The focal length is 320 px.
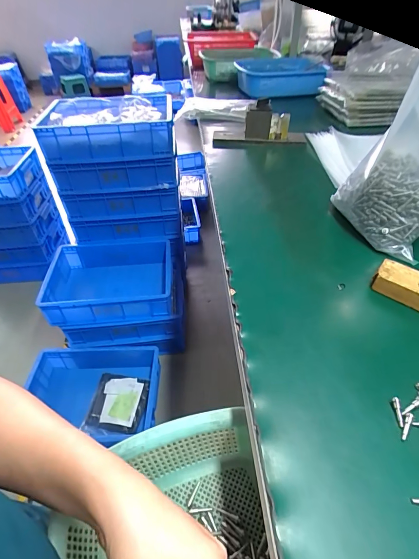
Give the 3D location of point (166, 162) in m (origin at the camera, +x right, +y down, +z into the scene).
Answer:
(-0.136, -0.373, 1.015)

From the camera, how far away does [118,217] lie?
3.702 feet

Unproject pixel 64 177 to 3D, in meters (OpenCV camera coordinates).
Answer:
(-0.464, -0.326, 1.016)

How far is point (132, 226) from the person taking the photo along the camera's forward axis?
45.62 inches

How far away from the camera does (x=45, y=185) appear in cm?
142.4

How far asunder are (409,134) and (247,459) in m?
0.448

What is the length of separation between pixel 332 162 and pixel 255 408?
2.159 feet

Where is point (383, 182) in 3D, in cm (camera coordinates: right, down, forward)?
(21.6, -12.1, 39.7)

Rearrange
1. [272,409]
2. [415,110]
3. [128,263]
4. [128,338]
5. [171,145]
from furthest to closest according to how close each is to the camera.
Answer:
1. [128,263]
2. [128,338]
3. [171,145]
4. [415,110]
5. [272,409]

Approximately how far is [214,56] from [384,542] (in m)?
1.194

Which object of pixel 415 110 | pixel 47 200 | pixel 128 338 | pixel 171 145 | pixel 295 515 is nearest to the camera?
pixel 295 515

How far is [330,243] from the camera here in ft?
1.519

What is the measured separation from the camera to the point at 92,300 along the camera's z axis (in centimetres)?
96.7

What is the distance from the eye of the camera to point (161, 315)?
1.043 meters

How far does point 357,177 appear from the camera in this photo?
0.439m

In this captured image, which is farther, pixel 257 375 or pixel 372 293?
pixel 372 293

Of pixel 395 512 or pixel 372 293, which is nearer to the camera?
pixel 395 512

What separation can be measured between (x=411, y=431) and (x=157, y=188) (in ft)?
3.192

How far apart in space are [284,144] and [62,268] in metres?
0.879

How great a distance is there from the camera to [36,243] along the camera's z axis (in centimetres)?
134.0

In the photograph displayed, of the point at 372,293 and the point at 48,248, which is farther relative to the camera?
the point at 48,248

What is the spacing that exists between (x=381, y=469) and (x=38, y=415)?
27.5 centimetres

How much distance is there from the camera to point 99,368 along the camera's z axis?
1131 mm
